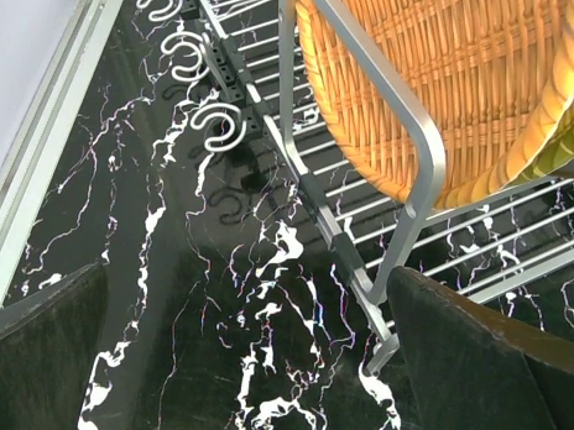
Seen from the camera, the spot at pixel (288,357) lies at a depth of 384 millimeters.
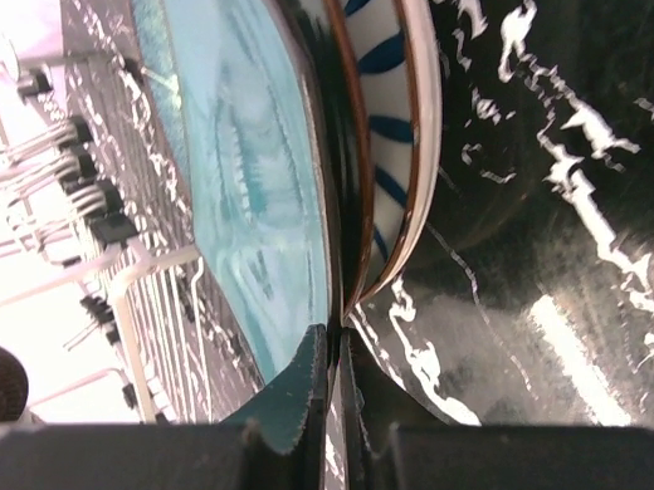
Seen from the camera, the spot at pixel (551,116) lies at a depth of 152 millimeters.
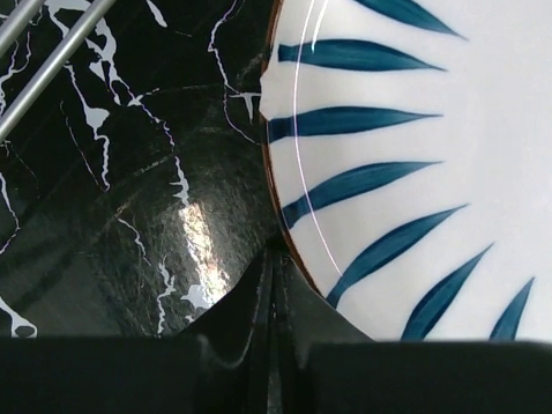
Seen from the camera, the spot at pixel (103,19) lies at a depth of 147 millimeters.
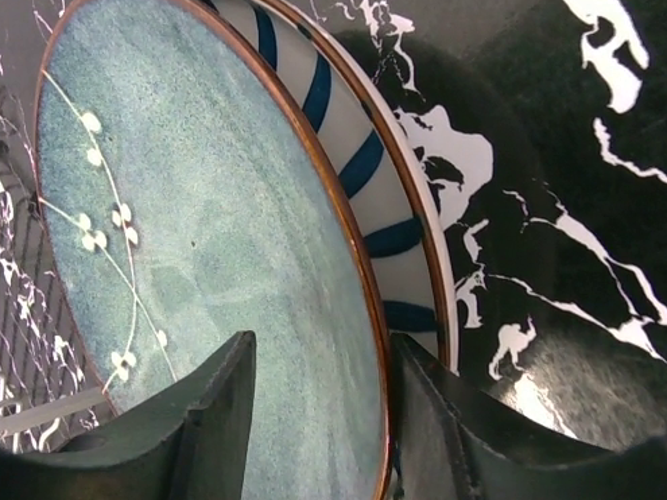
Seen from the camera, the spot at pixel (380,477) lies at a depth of 140 millimeters.
